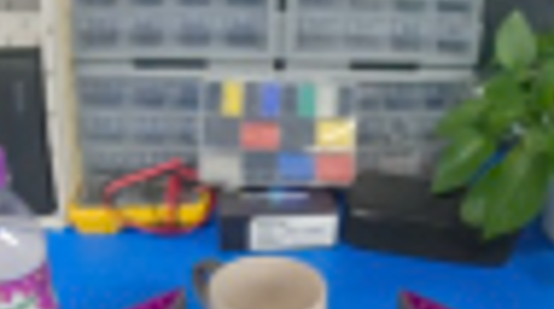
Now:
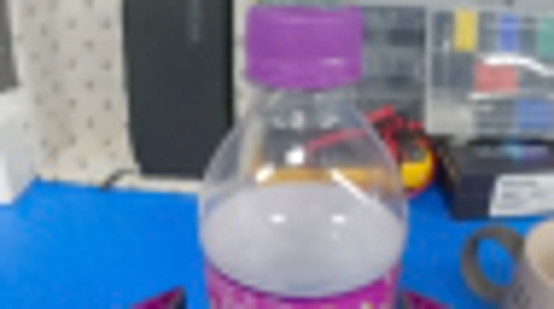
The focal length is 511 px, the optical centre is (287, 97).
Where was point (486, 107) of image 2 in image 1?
[252, 161]
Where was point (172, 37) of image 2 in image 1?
[4, 109]
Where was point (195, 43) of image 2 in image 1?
[21, 114]
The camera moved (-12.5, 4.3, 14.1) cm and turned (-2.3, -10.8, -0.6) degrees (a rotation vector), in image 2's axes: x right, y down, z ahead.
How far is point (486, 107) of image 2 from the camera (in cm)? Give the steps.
In image 1: (252, 161)
Lens distortion: too large to triangulate
Depth by eye ≈ 48.6 cm
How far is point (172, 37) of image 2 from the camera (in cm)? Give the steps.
In image 1: (4, 109)
Lens distortion: too large to triangulate
Depth by eye ≈ 45.9 cm
